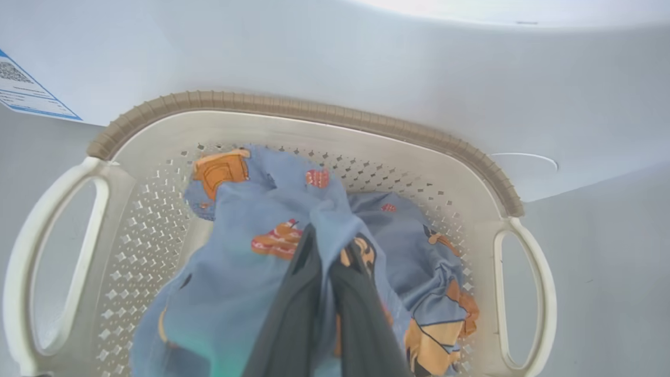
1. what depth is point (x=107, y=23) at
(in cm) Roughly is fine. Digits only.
13
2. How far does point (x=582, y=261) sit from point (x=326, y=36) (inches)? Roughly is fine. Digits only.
16
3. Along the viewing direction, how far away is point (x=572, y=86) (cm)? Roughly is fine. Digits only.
14
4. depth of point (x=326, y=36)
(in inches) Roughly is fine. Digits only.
5
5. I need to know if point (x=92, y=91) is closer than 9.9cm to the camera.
No
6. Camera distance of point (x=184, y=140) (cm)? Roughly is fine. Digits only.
20
